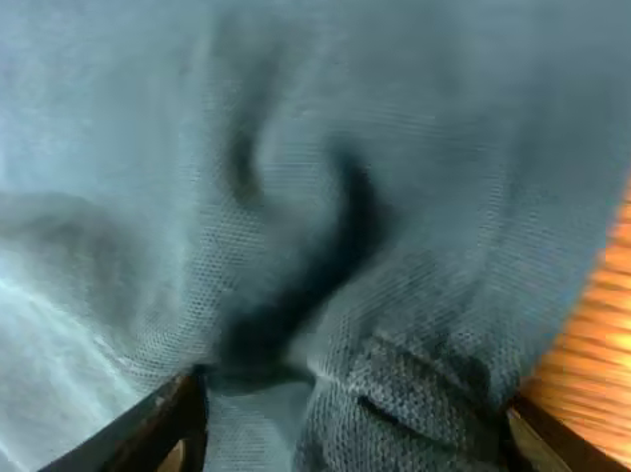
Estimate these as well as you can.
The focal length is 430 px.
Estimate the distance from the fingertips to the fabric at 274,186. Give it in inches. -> 1.9 in
